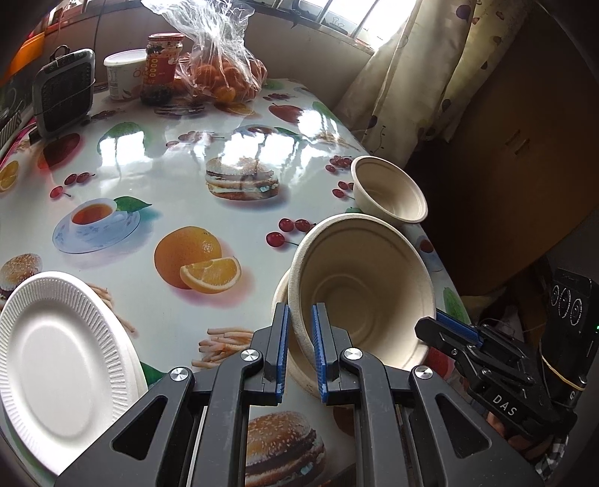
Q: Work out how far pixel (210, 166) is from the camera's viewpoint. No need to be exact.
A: It's 26 cm away.
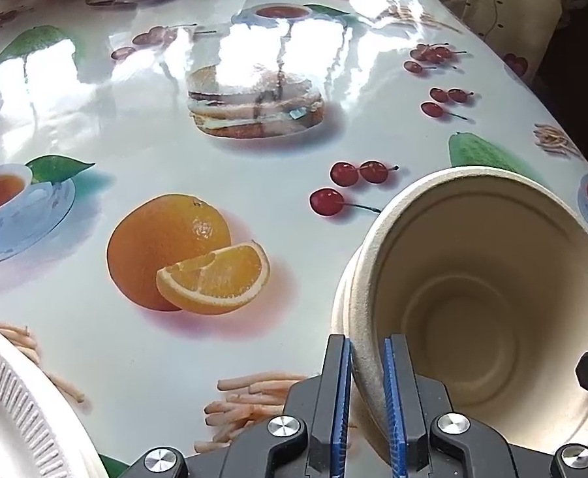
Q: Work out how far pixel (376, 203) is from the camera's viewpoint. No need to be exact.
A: It's 24 cm away.
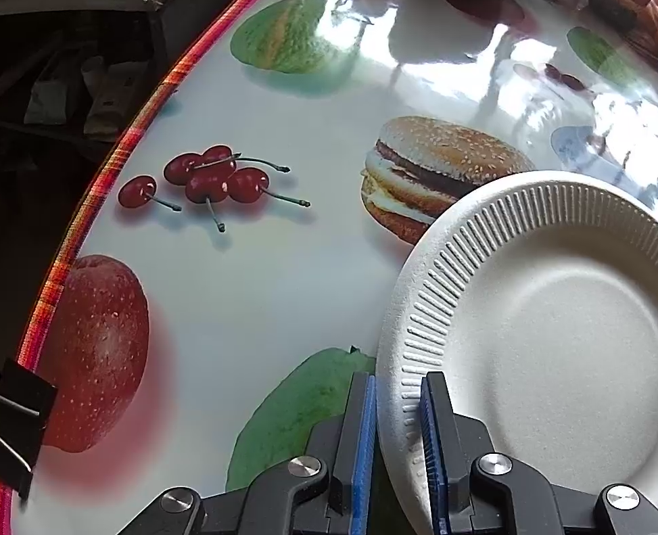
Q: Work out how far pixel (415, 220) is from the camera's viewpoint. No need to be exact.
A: It's 18 cm away.
